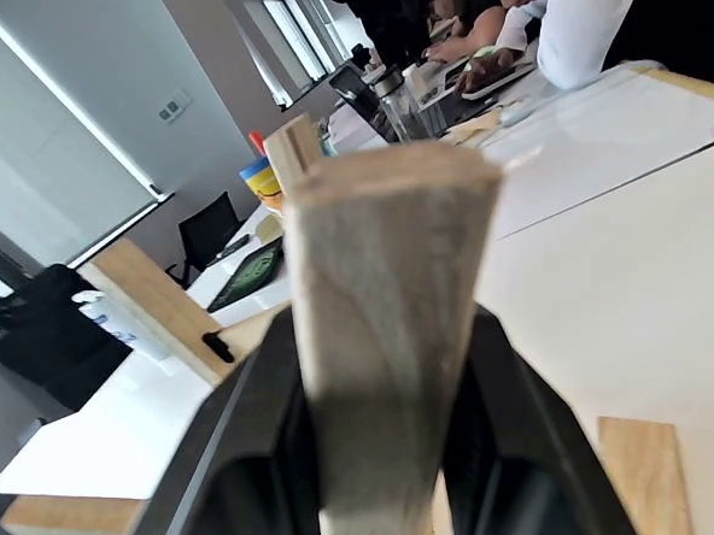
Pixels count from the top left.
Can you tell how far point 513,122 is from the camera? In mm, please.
652
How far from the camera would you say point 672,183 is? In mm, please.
321
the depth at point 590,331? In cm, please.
25.9
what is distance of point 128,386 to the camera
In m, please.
0.774
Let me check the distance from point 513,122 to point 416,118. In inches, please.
7.9
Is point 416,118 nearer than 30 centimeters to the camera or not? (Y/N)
N
